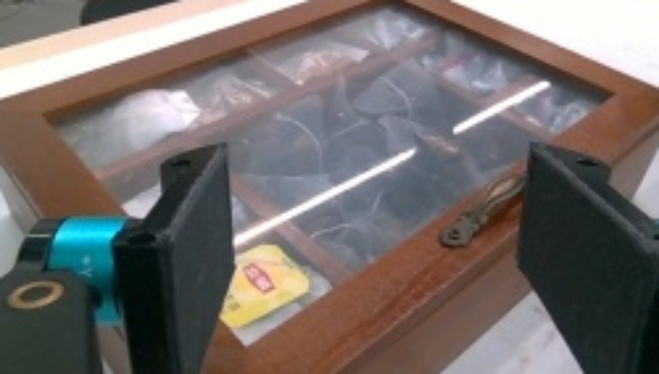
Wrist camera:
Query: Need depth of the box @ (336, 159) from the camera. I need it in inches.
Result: 9.5 in
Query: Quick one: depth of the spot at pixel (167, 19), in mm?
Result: 474 mm
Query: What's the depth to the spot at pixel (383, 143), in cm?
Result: 24.9 cm
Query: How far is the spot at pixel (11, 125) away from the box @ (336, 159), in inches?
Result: 5.4 in
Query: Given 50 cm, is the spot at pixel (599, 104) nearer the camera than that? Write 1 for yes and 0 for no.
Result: 1
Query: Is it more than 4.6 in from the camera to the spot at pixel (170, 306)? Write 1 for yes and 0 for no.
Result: 0
